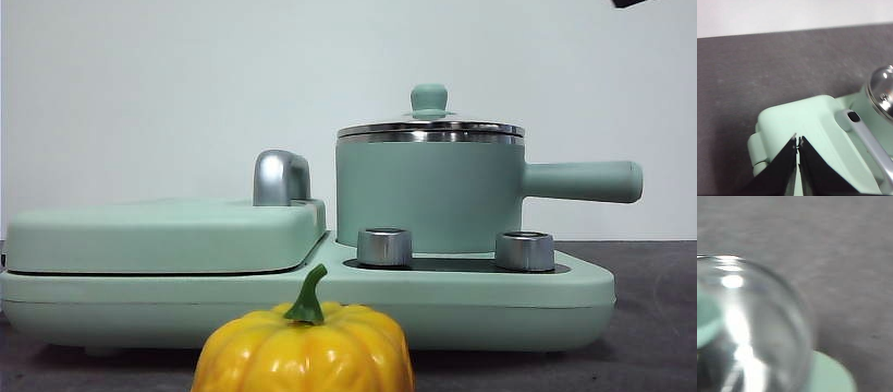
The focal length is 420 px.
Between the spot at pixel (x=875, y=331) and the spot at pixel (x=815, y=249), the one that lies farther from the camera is the spot at pixel (x=815, y=249).
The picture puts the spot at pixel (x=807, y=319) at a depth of 281 millimeters.
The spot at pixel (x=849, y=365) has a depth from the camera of 428 millimeters.
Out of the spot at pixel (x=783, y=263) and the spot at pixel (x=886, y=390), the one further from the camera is the spot at pixel (x=783, y=263).
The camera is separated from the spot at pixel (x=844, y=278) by 527 millimeters.
